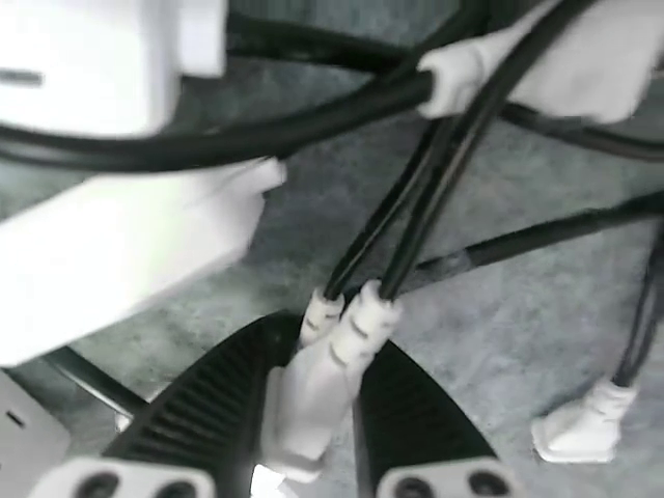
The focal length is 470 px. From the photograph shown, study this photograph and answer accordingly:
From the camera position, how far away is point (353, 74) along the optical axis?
0.09 m

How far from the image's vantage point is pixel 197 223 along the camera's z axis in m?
0.08

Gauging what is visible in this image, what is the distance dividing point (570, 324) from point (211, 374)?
0.308ft

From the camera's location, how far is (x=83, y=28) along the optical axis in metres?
0.06

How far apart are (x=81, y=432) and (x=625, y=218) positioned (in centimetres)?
15.8

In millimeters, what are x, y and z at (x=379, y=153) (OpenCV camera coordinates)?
(7, -20, 95)

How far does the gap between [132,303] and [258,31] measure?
51 millimetres

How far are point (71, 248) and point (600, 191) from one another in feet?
0.34

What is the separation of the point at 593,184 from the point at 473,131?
0.04m

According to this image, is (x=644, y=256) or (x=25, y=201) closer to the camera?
(x=25, y=201)

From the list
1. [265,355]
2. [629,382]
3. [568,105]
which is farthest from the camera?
[629,382]

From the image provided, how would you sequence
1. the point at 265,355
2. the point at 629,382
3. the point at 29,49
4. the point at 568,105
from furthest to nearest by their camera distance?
the point at 629,382, the point at 265,355, the point at 568,105, the point at 29,49

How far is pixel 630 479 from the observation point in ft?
0.59

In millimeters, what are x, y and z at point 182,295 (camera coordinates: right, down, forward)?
(-39, 11, 112)

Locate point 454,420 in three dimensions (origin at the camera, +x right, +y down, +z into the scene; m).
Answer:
(0.021, 0.033, 0.090)

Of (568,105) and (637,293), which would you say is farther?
(637,293)

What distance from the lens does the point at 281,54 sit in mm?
81

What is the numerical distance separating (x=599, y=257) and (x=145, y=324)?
0.369 ft

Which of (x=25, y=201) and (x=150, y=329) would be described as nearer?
(x=25, y=201)

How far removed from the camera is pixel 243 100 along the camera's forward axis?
8.7 centimetres

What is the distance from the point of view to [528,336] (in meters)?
0.13

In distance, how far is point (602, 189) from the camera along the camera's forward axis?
103 mm

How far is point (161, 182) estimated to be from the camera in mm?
74
